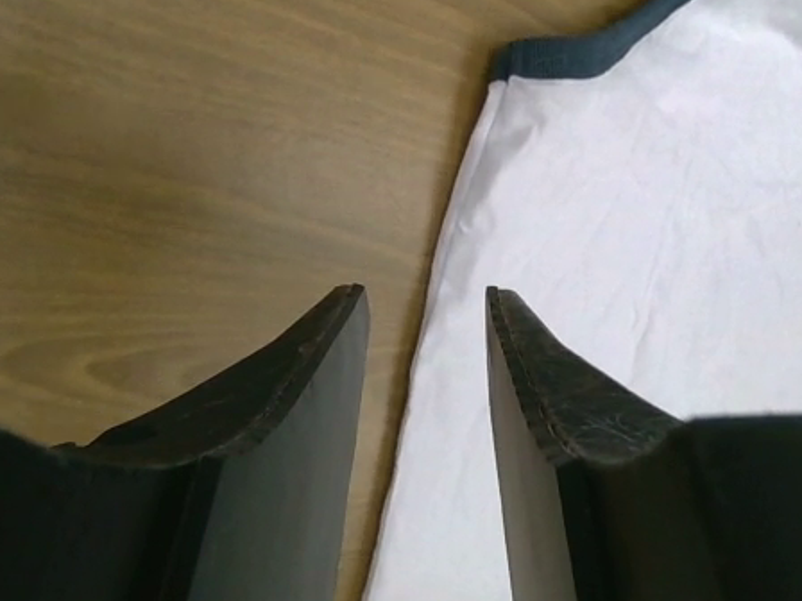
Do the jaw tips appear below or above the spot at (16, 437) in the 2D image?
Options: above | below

above

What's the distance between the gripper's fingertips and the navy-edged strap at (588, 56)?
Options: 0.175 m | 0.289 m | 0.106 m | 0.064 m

0.175 m

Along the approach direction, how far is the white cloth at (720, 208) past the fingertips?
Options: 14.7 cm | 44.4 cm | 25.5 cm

14.7 cm

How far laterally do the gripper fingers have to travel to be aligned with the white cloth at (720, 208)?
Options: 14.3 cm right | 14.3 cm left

14.3 cm right

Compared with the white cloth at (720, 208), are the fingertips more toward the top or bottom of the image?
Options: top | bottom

bottom

